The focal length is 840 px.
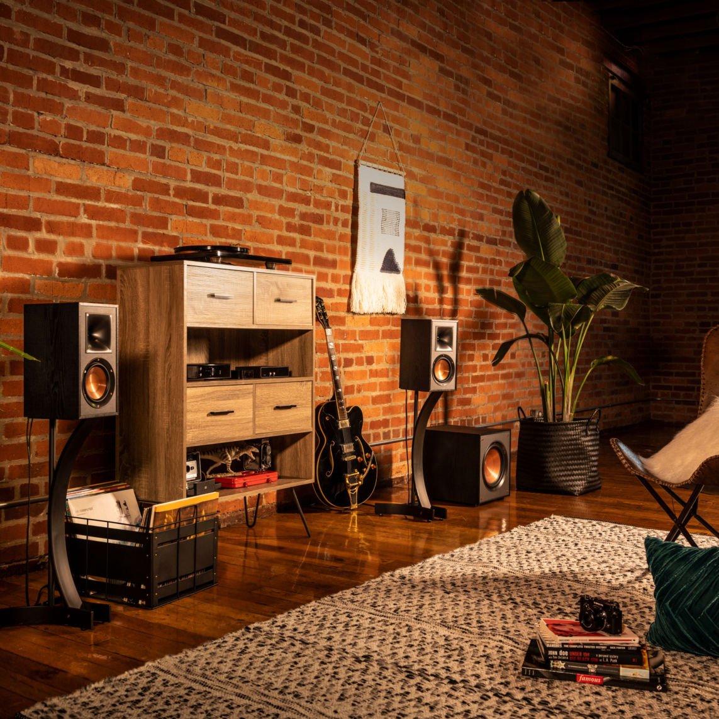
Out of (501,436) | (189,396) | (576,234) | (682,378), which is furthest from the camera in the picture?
(682,378)

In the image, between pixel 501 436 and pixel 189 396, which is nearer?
pixel 189 396

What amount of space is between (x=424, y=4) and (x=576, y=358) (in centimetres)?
246

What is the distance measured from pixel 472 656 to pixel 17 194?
2252mm

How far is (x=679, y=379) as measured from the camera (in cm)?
891

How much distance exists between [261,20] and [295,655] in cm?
310

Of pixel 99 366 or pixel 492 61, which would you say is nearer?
pixel 99 366

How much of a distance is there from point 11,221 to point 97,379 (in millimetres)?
843

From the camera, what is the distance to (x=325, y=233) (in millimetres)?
4621

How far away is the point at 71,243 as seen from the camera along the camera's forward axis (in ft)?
10.8

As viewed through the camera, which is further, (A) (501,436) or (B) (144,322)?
(A) (501,436)

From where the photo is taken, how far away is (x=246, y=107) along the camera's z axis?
4.09 m

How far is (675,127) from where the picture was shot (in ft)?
29.5

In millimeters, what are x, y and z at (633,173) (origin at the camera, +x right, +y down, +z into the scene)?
(2825, -1916, 8719)

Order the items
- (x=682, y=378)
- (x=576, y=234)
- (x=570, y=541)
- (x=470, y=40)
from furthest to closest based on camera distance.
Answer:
(x=682, y=378) > (x=576, y=234) > (x=470, y=40) > (x=570, y=541)

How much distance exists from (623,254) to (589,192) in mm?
1022

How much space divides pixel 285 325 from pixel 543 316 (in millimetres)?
2142

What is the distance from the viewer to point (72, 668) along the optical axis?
7.34 feet

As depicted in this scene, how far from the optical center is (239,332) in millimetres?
4004

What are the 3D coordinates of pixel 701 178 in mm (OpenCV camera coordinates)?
(3599, -1906, 8883)

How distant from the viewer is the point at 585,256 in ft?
25.0

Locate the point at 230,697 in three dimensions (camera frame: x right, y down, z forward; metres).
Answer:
(-0.31, 0.82, 2.05)

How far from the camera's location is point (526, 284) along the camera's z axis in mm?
5039
